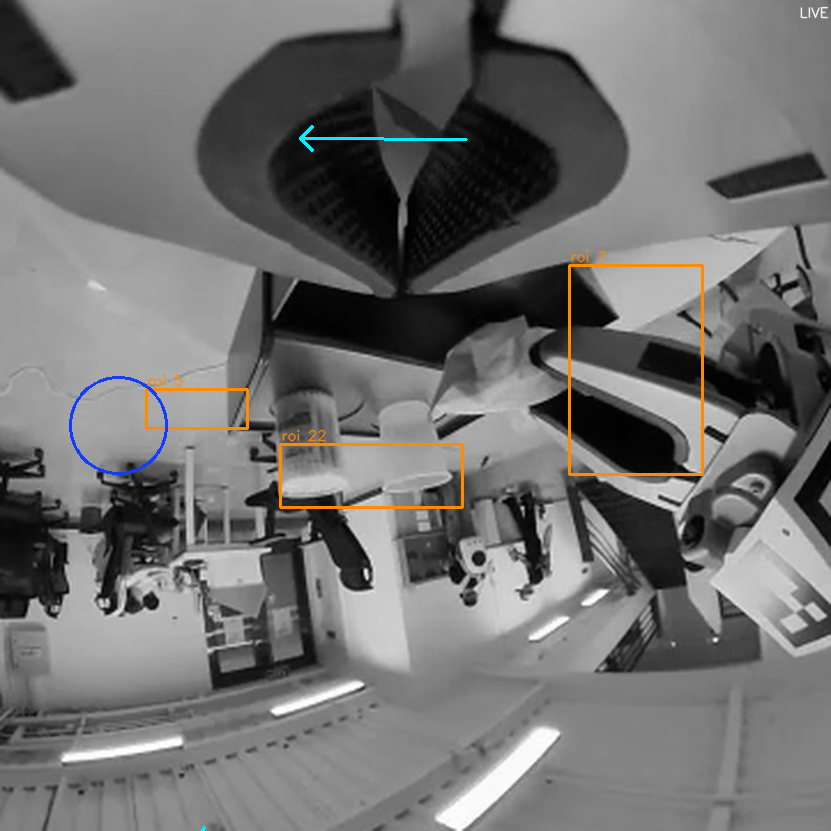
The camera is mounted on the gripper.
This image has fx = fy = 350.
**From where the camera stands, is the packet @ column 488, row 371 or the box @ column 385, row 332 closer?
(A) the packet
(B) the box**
A

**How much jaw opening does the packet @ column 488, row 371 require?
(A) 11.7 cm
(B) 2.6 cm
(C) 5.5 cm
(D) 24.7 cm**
C

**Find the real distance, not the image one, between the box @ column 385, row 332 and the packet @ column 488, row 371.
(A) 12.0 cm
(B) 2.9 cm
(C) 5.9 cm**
A

